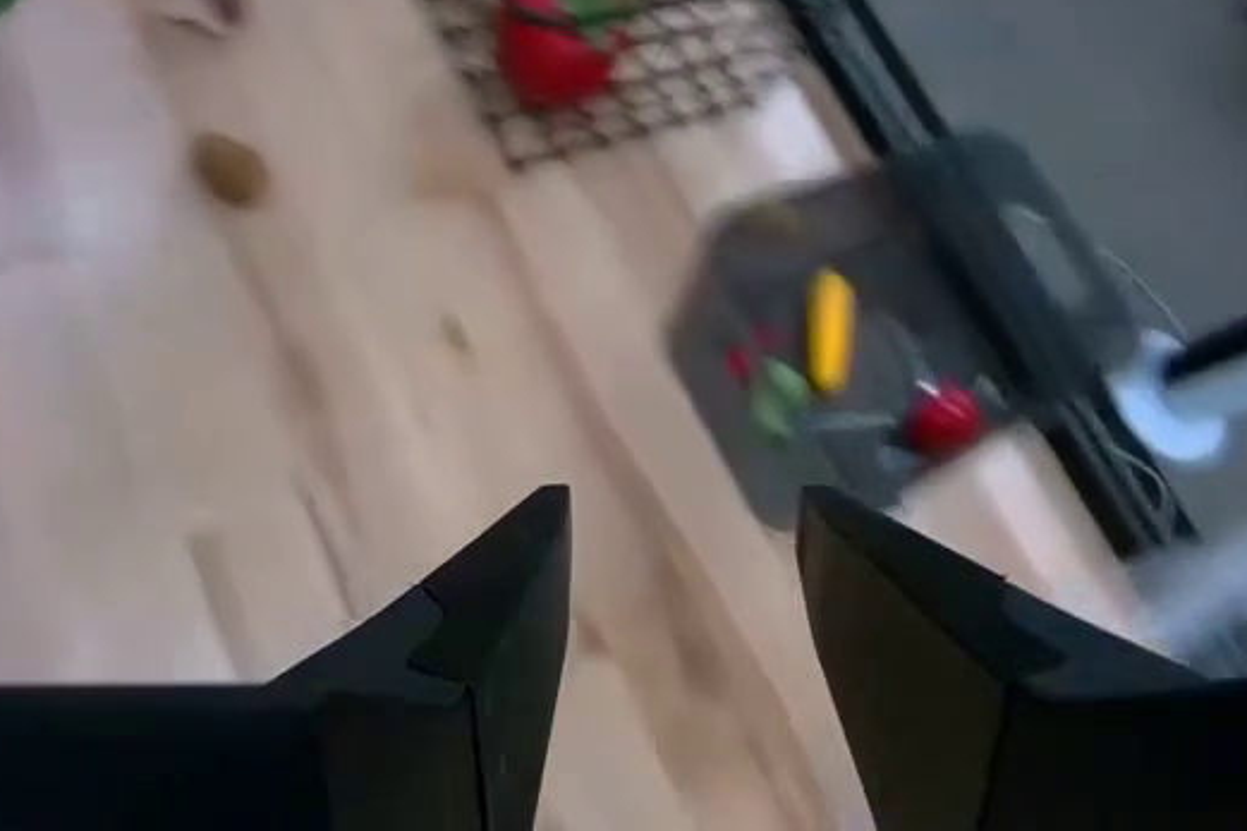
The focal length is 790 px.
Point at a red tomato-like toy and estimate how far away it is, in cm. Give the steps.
Location: (556, 61)
Edge pixels: (499, 38), (625, 38)
Size in pixels = 625 - 499 = 126 px
True size ≈ 6.0 cm
Distance = focal length * true size / size in pixels = 790 * 6.0 / 126 = 37.6 cm
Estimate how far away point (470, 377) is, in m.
0.35
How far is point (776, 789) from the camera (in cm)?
32.2
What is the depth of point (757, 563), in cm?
35.5
